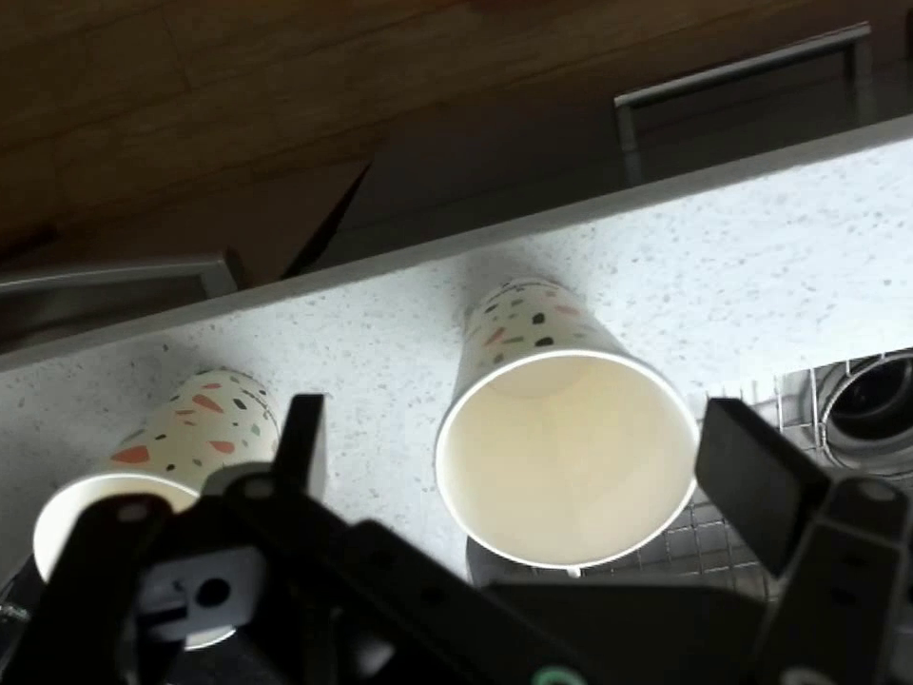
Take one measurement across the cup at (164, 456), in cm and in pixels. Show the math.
Real span ≈ 12.2 cm
Endpoints: (33, 531), (269, 397)
Span in pixels = √((269 - 33)² + (531 - 397)²) = 271 px
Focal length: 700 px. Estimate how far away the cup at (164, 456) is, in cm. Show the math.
Depth = focal length × real span / span in pixels = 700 × 12.2 / 271 = 31.5 cm
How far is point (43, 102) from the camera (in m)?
1.218
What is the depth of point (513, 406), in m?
0.341
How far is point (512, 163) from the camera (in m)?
0.545
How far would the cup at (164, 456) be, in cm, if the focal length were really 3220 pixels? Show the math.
Depth = focal length × real span / span in pixels = 3220 × 12.2 / 271 = 145.0 cm
